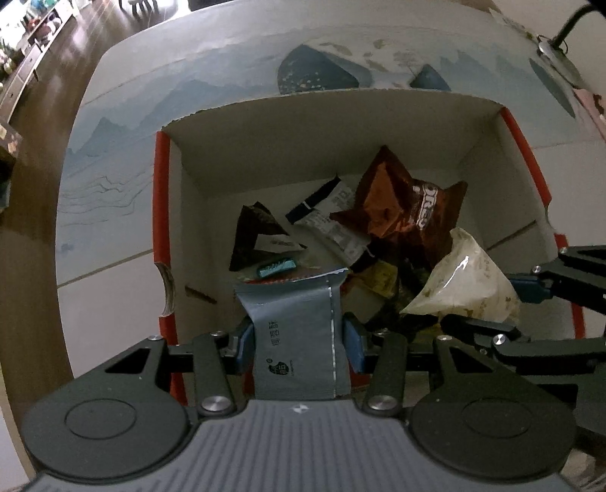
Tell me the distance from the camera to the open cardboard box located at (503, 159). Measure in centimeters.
Around 19.3 cm
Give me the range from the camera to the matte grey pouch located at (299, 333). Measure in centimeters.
Around 13.6 cm
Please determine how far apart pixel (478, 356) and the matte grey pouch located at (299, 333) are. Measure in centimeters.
Around 8.4 cm
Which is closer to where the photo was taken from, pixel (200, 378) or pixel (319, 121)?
Pixel (200, 378)
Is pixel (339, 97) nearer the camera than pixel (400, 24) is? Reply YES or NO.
YES
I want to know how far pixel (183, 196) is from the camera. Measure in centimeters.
Around 18.7 cm
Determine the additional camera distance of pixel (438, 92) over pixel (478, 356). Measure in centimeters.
Around 9.1 cm
